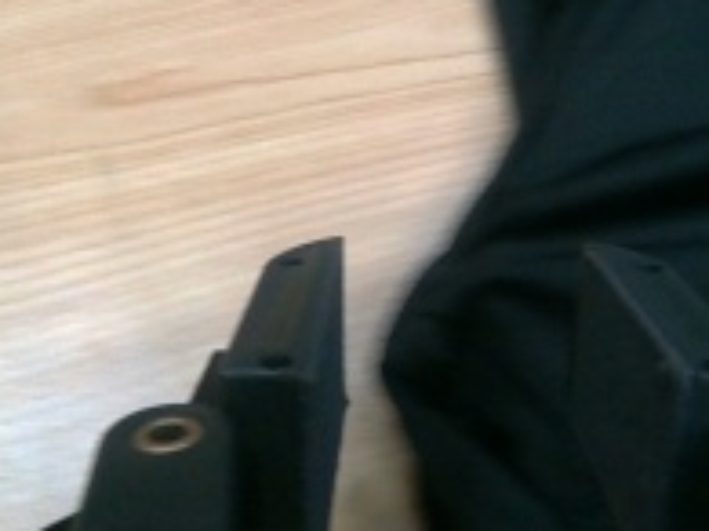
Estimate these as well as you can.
[INFO] measured depth of the spot at pixel (150,12): 7.2 inches
[INFO] the spot at pixel (158,481) z-depth: 2.6 inches
[INFO] sensor-to-spot at pixel (354,405) distance: 5.5 inches
[INFO] the spot at pixel (158,481) to the spot at pixel (350,56) straight line: 5.2 inches
